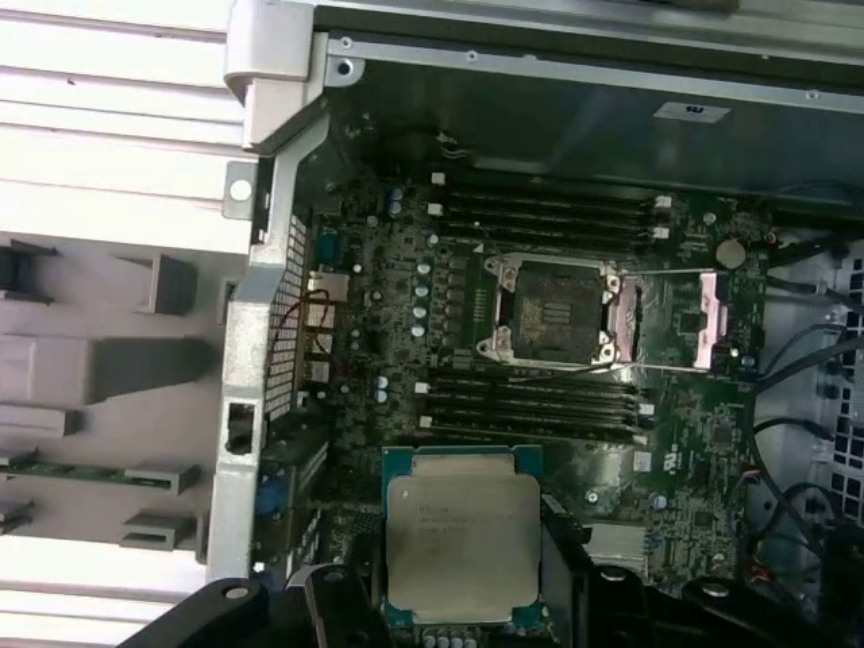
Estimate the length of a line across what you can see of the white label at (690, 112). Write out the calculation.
Physical size ≈ 3.0 cm
Endpoints: (661, 109), (723, 116)
Apparent size = sqrt((723 - 661)^2 + (116 - 109)^2) = 62 px
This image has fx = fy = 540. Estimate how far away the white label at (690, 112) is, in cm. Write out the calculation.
Depth = focal length * physical size / apparent size = 540 * 3.0 / 62 = 26.1 cm
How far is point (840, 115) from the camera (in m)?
0.23
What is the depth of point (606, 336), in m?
0.36
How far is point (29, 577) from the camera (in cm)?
36.9
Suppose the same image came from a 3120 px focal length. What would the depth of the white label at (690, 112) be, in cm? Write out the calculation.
Depth = focal length * physical size / apparent size = 3120 * 3.0 / 62 = 151.0 cm
